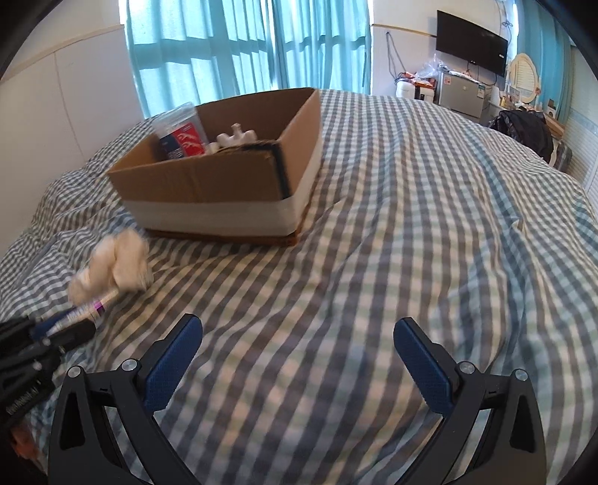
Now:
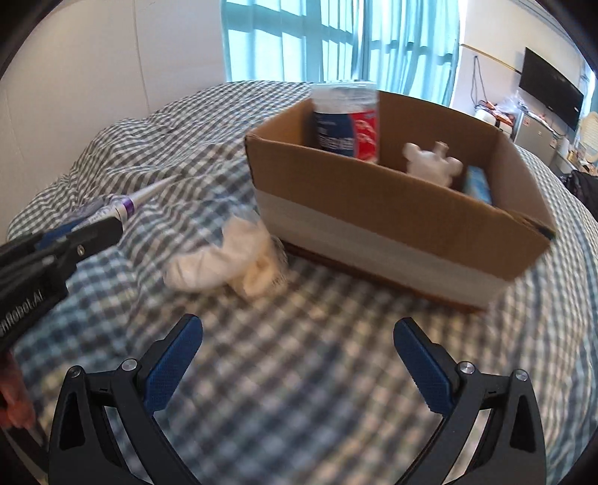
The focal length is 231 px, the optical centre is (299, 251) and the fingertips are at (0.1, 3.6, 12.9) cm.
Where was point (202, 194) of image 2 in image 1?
[110, 215]
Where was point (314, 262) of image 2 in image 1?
[174, 238]
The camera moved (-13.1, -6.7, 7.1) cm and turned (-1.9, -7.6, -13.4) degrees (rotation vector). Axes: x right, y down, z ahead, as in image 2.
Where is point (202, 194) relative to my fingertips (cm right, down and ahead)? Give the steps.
In image 1: (110, 215)
Lens distortion: too large to triangulate
Depth ≈ 23.2 cm
Right of the camera ≈ -10.6 cm
Down from the camera ≈ -6.2 cm
Offset = (right, down, depth) − fingertips = (-10.6, -6.2, 23.2) − (0.1, 3.6, 12.9) = (-10.7, -9.8, 10.3) cm
Between the fingers? no
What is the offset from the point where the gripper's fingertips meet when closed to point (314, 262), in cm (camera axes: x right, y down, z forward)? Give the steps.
In image 1: (174, 238)
Lens distortion: too large to triangulate
Depth ≈ 19.8 cm
Right of the camera = (x − centre x) × depth ÷ focal length = (314 − 299) × 19.8 ÷ 231 = 1.3 cm
Down from the camera = (y − centre y) × depth ÷ focal length = (262 − 251) × 19.8 ÷ 231 = 0.9 cm
Offset = (right, down, depth) − fingertips = (1.3, 0.9, 19.8) − (0.1, 3.6, 12.9) = (1.2, -2.7, 6.9) cm
Between the fingers? no
